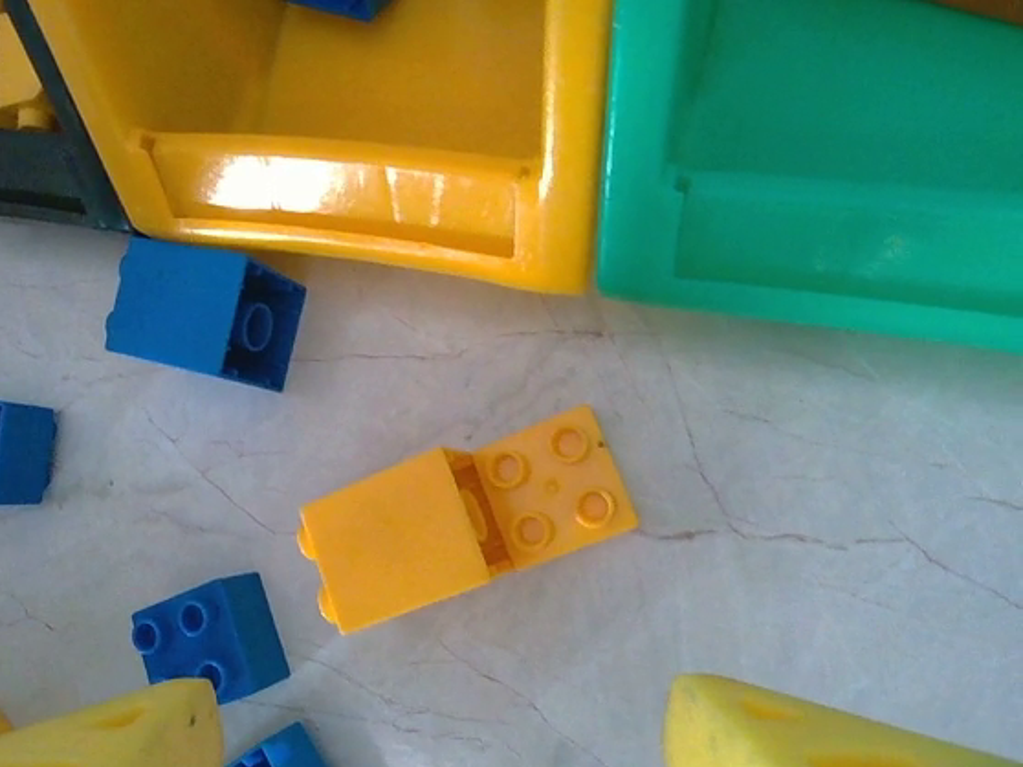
[request] If a tracker's offset is estimated x minus true x (rightward positive), and it put the estimate on the yellow lego at pixel [413, 536] when the truth was the blue lego at pixel [206, 311], is the offset negative or positive?
[reply] positive
[request] Suppose the frame gets spun around a half turn. Would the yellow lego at pixel [413, 536] then be to the left or right of the blue lego at pixel [206, 311]?
[reply] left
[request] After a horizontal flip (left swapped with right), which half of the image would the part of the yellow container at pixel [356, 120] be in, right or left?
[reply] right
